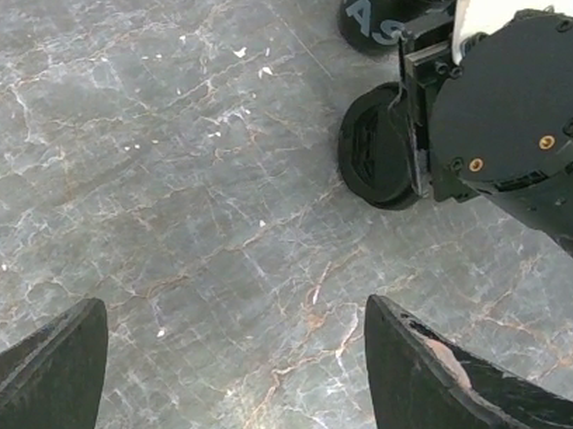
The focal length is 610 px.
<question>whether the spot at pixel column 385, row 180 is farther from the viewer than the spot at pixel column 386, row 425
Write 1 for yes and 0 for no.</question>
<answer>1</answer>
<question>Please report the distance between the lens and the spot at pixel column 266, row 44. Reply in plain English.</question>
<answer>I'd say 0.490 metres.</answer>
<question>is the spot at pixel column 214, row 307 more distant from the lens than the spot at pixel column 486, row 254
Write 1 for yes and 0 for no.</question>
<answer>0</answer>
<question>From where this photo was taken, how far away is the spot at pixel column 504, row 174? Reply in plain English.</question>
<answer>I'd estimate 0.184 metres.</answer>
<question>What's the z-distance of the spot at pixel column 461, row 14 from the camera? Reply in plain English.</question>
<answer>Close to 0.263 metres.</answer>
